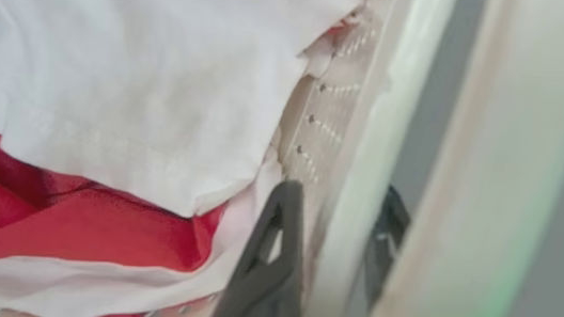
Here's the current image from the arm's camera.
**For this image, determine the depth of point (1, 233). [inches] Digits only.**
8.1

**For this image, determine the depth of point (8, 40). [inches] Digits only.**
7.8

**For this image, determine the depth of point (33, 250). [inches] Digits only.**
8.0

**For this image, determine the depth of point (21, 40). [inches] Digits only.**
7.8

**If you measured straight from point (1, 233) to point (8, 40) with a ruler, what would you get, in inches? Digits only.**
2.8

**Roughly how far is point (33, 250) from point (21, 40) in the actual scene, in inches? Digits only.**
3.0

